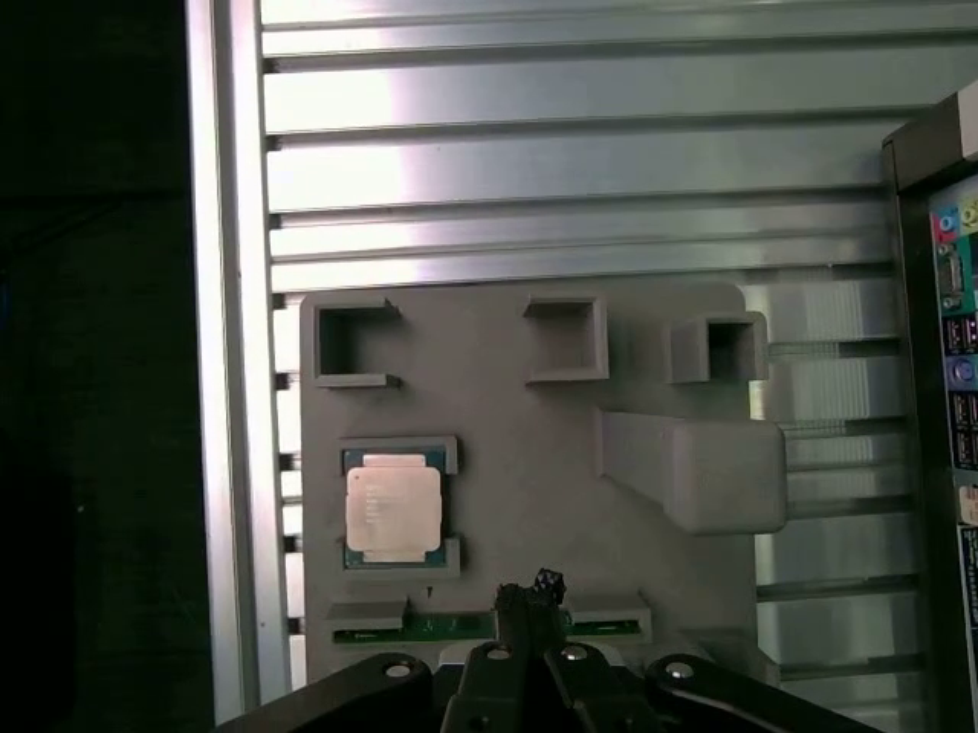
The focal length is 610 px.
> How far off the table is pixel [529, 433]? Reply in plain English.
Its height is 0.0cm.
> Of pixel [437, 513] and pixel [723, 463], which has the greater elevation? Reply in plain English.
It's pixel [723, 463].
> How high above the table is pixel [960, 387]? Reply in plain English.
Its height is 2.2cm.
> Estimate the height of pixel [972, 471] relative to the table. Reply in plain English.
It's 2.3cm up.
